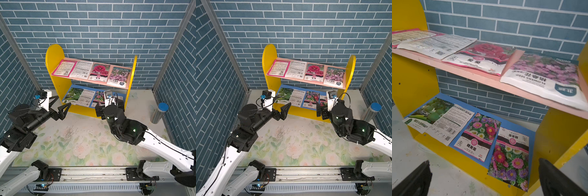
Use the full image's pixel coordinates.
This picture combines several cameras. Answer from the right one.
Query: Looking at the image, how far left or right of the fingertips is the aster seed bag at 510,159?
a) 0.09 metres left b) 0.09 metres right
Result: b)
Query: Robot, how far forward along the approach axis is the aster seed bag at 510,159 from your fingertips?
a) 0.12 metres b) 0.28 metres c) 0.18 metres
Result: c)
